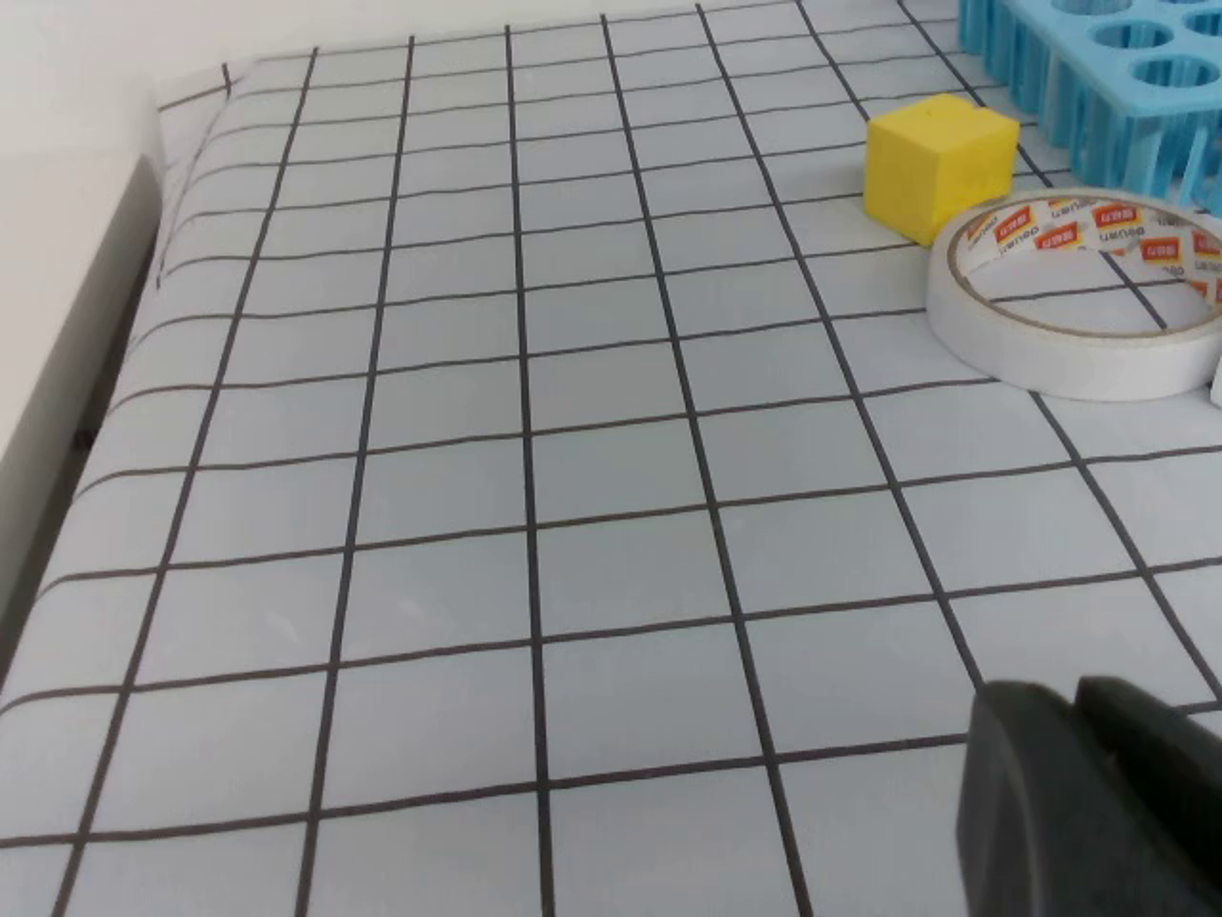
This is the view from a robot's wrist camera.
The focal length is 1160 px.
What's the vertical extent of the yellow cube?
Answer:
3.9 centimetres
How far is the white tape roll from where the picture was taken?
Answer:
34.3 centimetres
